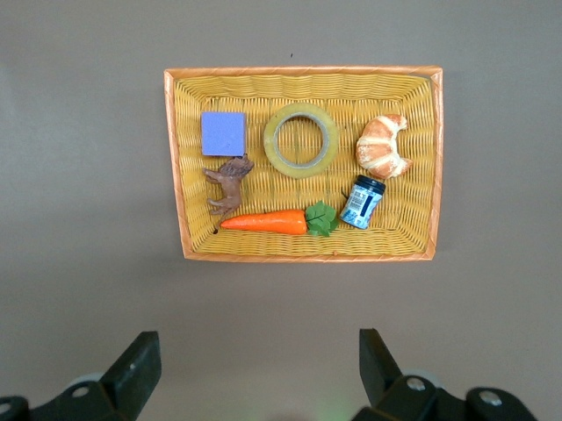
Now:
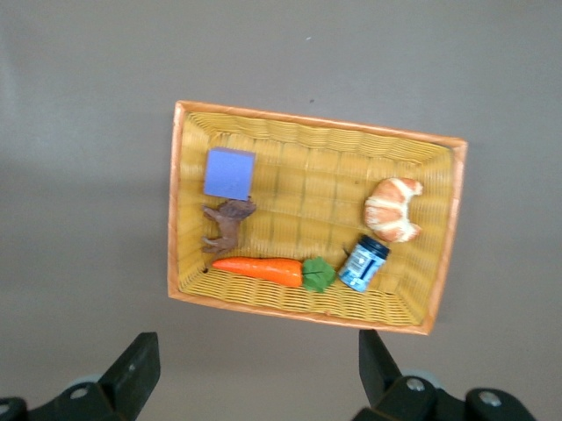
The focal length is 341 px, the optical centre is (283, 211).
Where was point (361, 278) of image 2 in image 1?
[362, 215]
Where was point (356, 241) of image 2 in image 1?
[353, 183]
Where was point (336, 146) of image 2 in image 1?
[321, 95]
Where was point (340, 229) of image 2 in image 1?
[336, 174]
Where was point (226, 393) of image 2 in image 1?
[252, 346]
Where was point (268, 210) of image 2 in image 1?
[265, 167]
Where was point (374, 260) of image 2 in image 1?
[371, 196]
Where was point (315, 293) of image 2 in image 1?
[321, 238]
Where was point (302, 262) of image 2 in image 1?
[305, 210]
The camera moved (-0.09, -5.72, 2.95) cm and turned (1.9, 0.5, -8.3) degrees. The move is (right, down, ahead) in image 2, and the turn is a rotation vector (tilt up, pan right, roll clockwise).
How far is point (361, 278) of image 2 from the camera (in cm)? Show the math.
Match in image 1: (362, 215)
Lens distortion: small
Corrected for the turn = (362, 215) rotated by (-1.9, -0.5, 8.3) degrees = (357, 237)
Shift in y = 237 - 278 = -41 px
Pixels from centre = 237 - 211 = 26 px
Depth = (focal length × move down - pixels from centre × move ahead) / shift = (341 × (-5.72) - 26 × 2.95) / (-41) = (-1950.52 - 76.7) / (-41) = -2027.22 / (-41) = 49.4 cm
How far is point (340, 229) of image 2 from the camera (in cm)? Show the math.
Match in image 1: (336, 174)
Lens distortion: small
Corrected for the turn = (336, 174) rotated by (-1.9, -0.5, 8.3) degrees = (337, 193)
Shift in y = 193 - 229 = -36 px
Pixels from centre = 193 - 211 = -18 px
Depth = (focal length × move down - pixels from centre × move ahead) / shift = (341 × (-5.72) - (-18) × 2.95) / (-36) = (-1950.52 - (-53.1)) / (-36) = -1897.42 / (-36) = 52.7 cm
